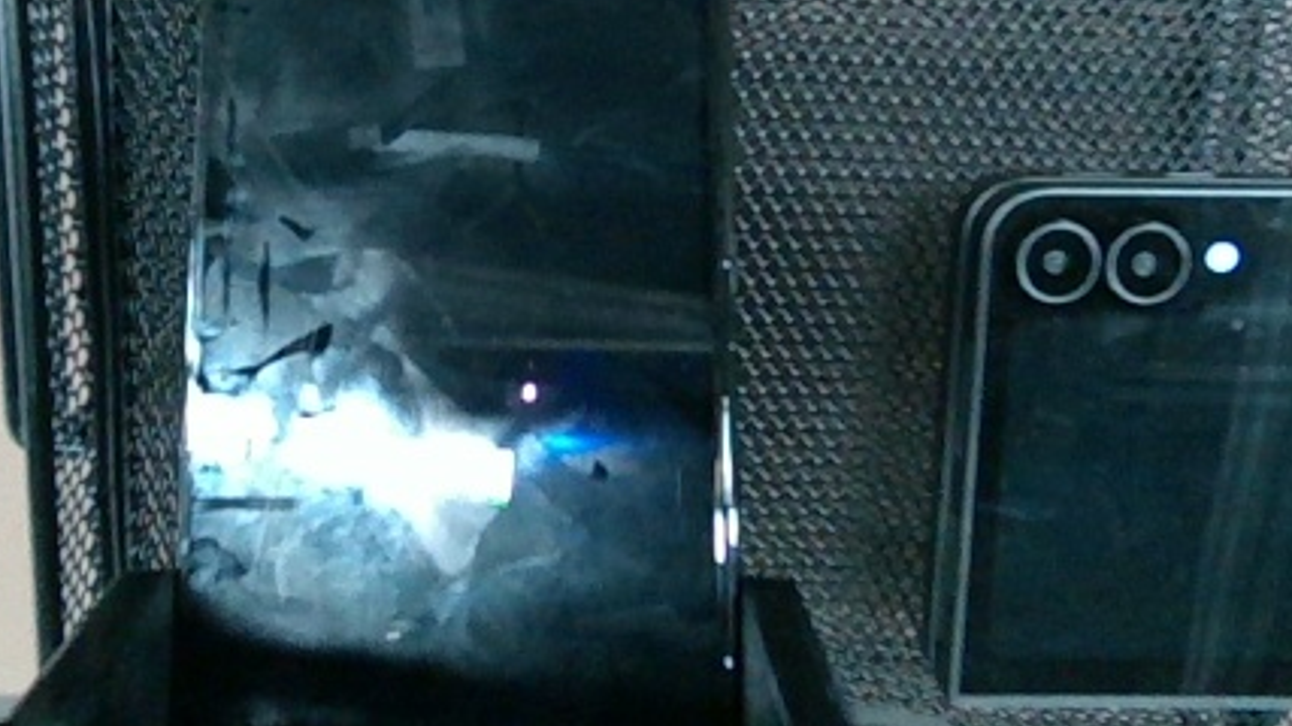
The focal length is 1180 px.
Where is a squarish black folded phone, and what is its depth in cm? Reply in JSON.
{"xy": [1199, 452], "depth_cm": 17.4}
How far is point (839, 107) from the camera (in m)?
0.225
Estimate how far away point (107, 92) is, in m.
0.168
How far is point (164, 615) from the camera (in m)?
0.143
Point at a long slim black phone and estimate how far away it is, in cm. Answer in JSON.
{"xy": [452, 346], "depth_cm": 15.1}
